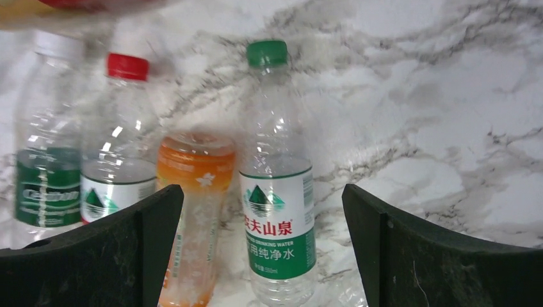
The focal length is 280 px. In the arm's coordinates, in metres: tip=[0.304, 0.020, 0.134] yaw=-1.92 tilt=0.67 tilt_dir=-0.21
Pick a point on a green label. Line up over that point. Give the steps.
Green label: at (48, 188)
Spot straight below the gripper: (273, 160)
Gap right in the picture ≈ -0.197 m
Gap up in the picture ≈ -0.027 m
Picture right, in the arm's axes = (cos(yaw), sin(yaw)) = (cos(-1.92), sin(-1.92)) = (-0.342, -0.940)
Picture up, in the arm's axes = (-sin(yaw), cos(yaw)) = (0.940, -0.342)
Move = gap right × picture right + gap up × picture up = -0.197 × (-0.342, -0.940) + (-0.027) × (0.940, -0.342) = (0.042, 0.194) m
New position = tip + move = (0.304, 0.020) + (0.042, 0.194) = (0.346, 0.214) m
Length of the move = √(0.042² + 0.194²) = 0.198 m
Lined up before moving (within 0.02 m)? 0.198 ≥ 0.02, so no
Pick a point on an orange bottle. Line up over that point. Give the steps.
Orange bottle: at (196, 156)
Spot straight below the gripper: (273, 160)
Gap right in the picture ≈ -0.059 m
Gap up in the picture ≈ 0.004 m
Picture right, in the arm's axes = (cos(yaw), sin(yaw)) = (cos(-1.92), sin(-1.92)) = (-0.342, -0.940)
Picture up, in the arm's axes = (-sin(yaw), cos(yaw)) = (0.940, -0.342)
Move = gap right × picture right + gap up × picture up = -0.059 × (-0.342, -0.940) + 0.004 × (0.940, -0.342) = (0.024, 0.054) m
New position = tip + move = (0.304, 0.020) + (0.024, 0.054) = (0.328, 0.074) m
Length of the move = √(0.024² + 0.054²) = 0.059 m
Lined up before moving (within 0.02 m)? 0.059 ≥ 0.02, so no
